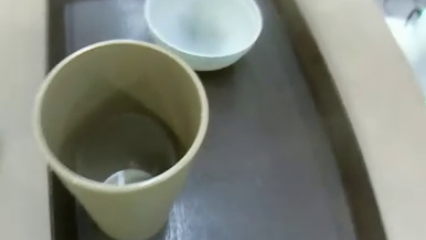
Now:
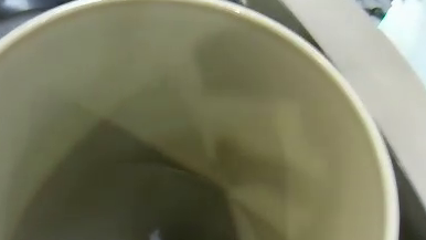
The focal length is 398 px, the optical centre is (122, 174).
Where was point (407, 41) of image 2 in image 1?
out of view
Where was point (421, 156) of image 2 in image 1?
[391, 141]
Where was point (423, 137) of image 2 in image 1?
[399, 127]
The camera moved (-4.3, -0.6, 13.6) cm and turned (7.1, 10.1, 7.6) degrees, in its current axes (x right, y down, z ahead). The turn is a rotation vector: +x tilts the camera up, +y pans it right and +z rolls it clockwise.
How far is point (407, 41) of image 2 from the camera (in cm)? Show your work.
Match in image 1: out of view, so can't triangulate
Estimated depth ≈ 47.5 cm
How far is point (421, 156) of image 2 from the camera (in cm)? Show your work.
Match in image 1: (391, 141)
Lens distortion: too large to triangulate
Estimated depth ≈ 28.7 cm
